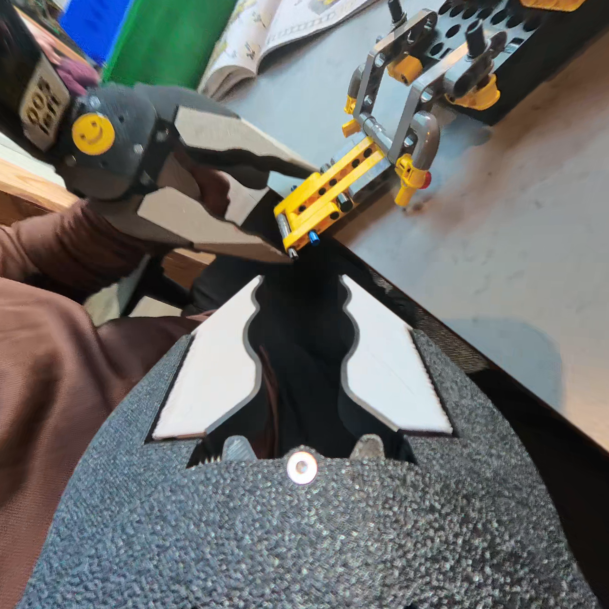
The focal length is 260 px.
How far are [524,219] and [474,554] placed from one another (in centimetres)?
11.1

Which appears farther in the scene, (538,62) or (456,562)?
(538,62)

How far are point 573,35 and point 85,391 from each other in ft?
1.064

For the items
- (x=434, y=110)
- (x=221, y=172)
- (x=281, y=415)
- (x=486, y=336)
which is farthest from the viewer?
(x=281, y=415)

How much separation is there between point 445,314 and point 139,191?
19.5 cm

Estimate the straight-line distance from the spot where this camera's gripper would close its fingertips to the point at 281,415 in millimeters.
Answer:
167

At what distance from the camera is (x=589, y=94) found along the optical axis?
9.7 cm

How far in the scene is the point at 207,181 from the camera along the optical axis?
205mm

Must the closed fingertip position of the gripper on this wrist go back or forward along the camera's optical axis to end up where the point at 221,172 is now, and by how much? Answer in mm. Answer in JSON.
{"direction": "forward", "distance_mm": 46}

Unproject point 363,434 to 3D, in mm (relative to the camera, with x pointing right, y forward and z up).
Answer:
(17, 71, -36)

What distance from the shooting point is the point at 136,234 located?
0.535 ft

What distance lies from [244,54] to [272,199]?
0.681 feet

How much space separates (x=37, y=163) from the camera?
3042 millimetres

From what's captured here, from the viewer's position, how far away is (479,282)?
0.104 metres

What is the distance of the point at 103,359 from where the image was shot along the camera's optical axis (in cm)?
21.4

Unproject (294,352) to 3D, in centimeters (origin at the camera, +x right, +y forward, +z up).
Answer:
(-1.2, 28.7, -5.4)

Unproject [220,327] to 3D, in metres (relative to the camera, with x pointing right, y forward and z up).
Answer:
(-0.031, 0.096, -0.009)

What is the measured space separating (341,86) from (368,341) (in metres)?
0.206

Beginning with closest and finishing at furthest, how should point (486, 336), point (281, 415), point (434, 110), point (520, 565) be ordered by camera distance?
1. point (520, 565)
2. point (486, 336)
3. point (434, 110)
4. point (281, 415)

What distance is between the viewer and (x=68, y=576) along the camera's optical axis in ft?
0.135

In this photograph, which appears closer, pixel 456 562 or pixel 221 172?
pixel 456 562

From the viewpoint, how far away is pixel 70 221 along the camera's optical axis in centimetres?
26.7

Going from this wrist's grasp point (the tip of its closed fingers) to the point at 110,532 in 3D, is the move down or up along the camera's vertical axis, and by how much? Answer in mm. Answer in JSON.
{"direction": "down", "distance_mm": 52}

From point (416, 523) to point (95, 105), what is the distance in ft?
0.827

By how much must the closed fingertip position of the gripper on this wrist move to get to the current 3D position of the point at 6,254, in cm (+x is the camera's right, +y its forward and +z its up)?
(-31.5, 11.8, 3.9)

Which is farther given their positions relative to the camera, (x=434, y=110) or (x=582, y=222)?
(x=434, y=110)

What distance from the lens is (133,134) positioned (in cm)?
16.1
